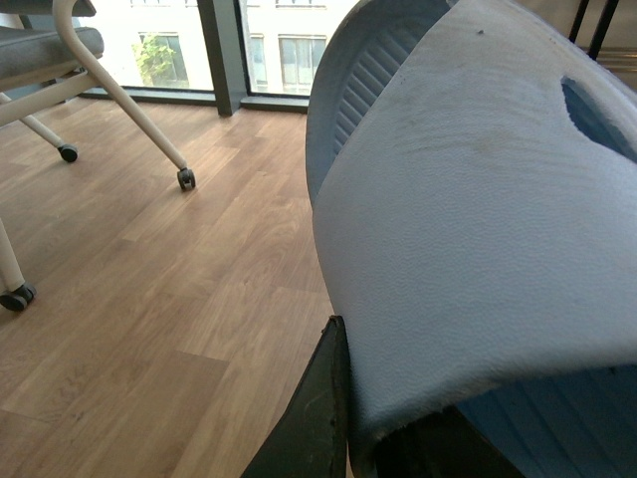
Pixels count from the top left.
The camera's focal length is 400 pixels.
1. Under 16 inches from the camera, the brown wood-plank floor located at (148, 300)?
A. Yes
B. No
B.
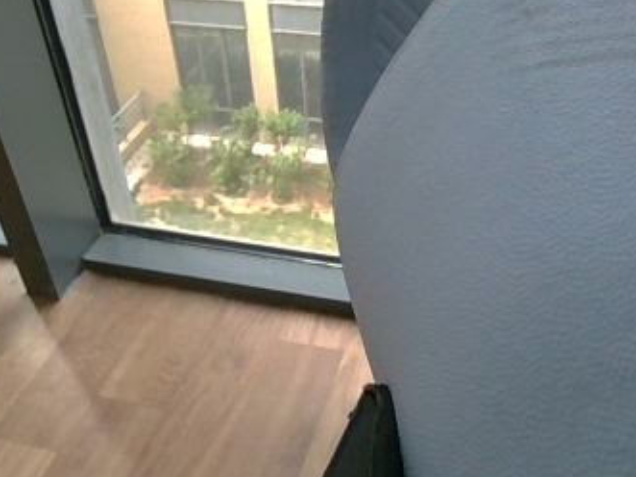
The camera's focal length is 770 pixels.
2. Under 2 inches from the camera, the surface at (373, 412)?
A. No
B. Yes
A.
